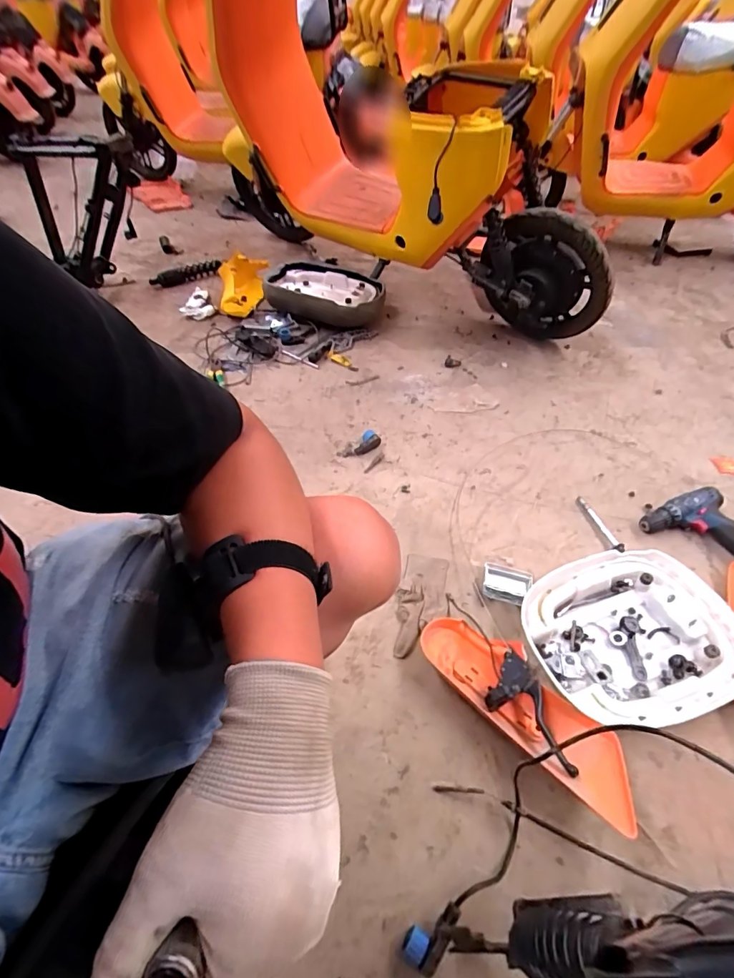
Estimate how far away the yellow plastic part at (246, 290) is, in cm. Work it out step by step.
Edge pixels: (241, 254), (241, 318)
Actual size ~ 21.2 cm
Size in the image = 318 - 254 = 64 px
Focal length ~ 450 px
Depth = focal length * actual size / size in the image = 450 * 21.2 / 64 = 149.1 cm
